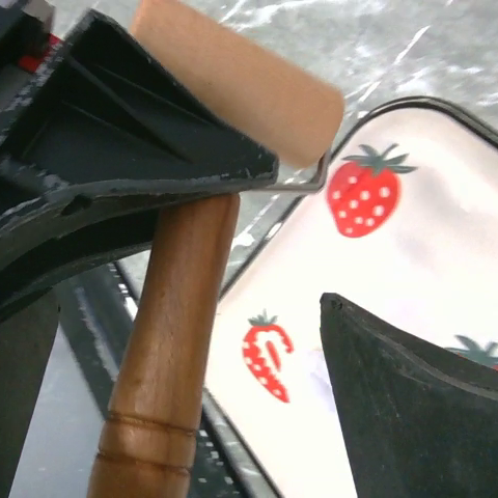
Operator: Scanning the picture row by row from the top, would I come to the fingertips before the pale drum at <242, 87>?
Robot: No.
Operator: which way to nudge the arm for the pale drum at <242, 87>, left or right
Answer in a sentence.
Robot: I'm going with right.
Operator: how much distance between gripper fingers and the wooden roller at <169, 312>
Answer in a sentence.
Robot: That's about 14 millimeters.
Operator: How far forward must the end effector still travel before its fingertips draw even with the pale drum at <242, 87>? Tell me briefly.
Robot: Roughly 57 millimeters.
